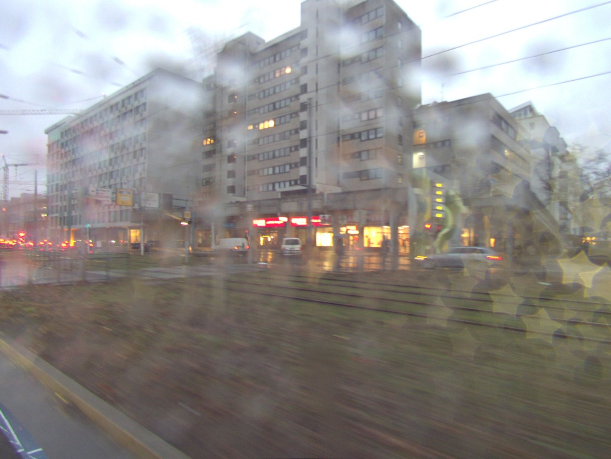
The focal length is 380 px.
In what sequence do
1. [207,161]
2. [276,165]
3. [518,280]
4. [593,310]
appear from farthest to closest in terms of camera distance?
[207,161], [276,165], [518,280], [593,310]

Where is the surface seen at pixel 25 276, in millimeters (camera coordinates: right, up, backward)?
(-8195, -1332, -11163)

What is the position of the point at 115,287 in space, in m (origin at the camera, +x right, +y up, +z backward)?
(-6.35, -1.87, -12.72)

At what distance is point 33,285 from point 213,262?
14983mm

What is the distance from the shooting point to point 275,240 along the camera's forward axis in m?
57.4

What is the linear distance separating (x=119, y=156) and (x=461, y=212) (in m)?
36.5

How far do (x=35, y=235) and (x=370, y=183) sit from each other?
43890 mm

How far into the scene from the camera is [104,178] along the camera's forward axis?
141 feet

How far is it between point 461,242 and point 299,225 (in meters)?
19.8

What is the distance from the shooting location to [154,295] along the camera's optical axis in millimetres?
10867

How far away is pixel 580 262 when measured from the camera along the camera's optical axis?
99.0 ft

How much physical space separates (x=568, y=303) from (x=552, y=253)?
1690 inches

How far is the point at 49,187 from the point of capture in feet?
131

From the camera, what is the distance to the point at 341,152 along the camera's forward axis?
186 feet

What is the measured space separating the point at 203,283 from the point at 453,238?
25.6 meters

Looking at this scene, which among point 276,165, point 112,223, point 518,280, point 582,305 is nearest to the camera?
point 582,305

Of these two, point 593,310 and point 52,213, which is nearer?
point 593,310

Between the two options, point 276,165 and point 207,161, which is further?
point 207,161

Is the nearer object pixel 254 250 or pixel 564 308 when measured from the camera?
pixel 564 308

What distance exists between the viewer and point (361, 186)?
54355 millimetres

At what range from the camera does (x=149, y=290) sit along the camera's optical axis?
39.3ft

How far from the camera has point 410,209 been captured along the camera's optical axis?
3600 cm

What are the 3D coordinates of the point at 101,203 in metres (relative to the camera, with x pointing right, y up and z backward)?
(-22.64, 2.78, -42.26)
